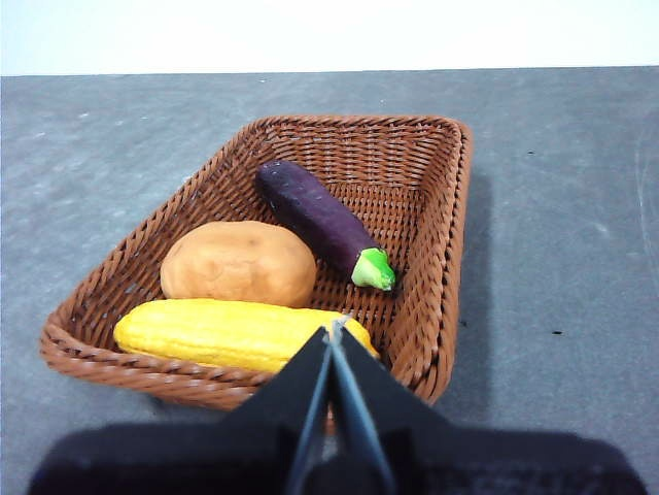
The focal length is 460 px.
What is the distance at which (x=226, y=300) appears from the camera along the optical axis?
24.4cm

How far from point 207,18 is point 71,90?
10.00 inches

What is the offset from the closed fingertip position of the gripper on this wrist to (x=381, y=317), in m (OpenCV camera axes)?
(0.026, 0.017, 0.145)

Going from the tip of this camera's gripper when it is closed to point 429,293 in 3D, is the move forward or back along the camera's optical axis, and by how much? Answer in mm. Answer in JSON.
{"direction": "forward", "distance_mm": 86}

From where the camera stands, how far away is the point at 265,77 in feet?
2.383

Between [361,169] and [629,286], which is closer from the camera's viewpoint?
[629,286]

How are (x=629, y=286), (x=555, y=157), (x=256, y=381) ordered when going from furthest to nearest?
(x=555, y=157)
(x=629, y=286)
(x=256, y=381)

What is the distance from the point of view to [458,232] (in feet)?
0.837

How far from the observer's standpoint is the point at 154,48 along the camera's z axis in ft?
2.522

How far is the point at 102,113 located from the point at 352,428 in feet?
2.232

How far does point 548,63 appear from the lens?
0.646 metres

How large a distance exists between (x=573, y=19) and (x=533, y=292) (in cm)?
48.3

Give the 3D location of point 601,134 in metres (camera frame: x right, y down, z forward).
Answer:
(0.266, -0.112, 0.470)

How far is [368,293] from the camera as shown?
0.971 feet

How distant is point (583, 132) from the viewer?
476 millimetres

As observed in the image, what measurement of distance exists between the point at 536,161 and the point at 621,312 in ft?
0.656

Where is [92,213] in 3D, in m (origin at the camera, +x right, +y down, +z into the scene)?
(-0.223, -0.029, 0.424)

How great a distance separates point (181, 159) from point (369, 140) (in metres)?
0.224

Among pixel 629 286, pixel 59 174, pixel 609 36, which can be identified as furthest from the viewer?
pixel 609 36

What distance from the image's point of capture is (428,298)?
218 millimetres

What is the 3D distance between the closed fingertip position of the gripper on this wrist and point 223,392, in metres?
0.071

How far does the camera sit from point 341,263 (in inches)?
11.33

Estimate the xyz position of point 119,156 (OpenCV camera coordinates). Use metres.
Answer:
(-0.245, -0.101, 0.525)

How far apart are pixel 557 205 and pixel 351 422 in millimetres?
337

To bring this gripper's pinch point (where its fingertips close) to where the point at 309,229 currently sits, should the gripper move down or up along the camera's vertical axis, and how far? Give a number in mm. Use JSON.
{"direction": "up", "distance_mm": 37}

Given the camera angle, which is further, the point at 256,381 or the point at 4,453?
the point at 4,453

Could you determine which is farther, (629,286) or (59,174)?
(59,174)
